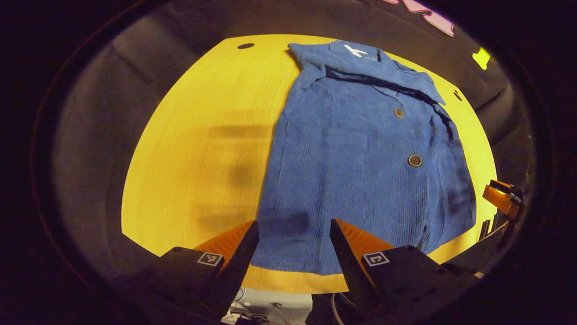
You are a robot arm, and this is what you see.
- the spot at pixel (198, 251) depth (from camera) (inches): 2.9
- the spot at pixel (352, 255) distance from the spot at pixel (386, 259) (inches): 1.0
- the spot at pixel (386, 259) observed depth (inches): 2.4
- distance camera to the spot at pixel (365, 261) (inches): 2.6
